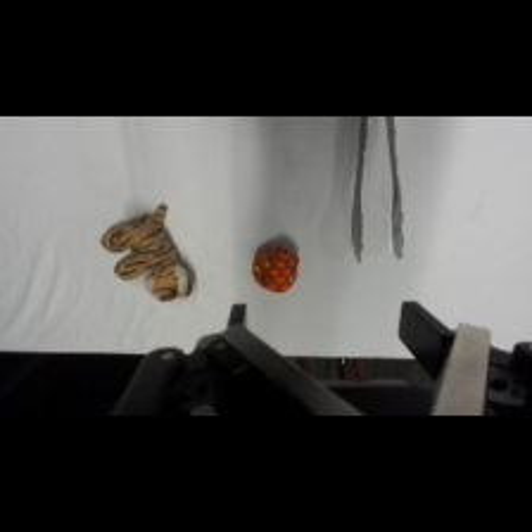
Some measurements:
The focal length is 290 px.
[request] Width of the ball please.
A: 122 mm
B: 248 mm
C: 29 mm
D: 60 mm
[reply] D
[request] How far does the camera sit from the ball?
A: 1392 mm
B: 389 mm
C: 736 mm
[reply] B
